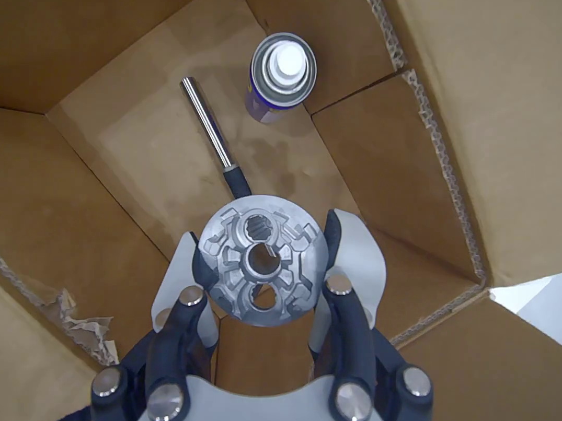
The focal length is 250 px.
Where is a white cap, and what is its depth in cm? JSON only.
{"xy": [283, 71], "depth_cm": 14.8}
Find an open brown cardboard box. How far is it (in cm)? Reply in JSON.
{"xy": [416, 100], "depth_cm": 11.6}
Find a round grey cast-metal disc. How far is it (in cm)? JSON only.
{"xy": [239, 285], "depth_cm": 11.1}
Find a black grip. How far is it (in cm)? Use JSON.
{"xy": [237, 183], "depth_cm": 25.6}
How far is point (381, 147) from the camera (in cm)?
17.2
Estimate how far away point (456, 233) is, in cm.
14.9
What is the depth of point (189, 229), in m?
0.281
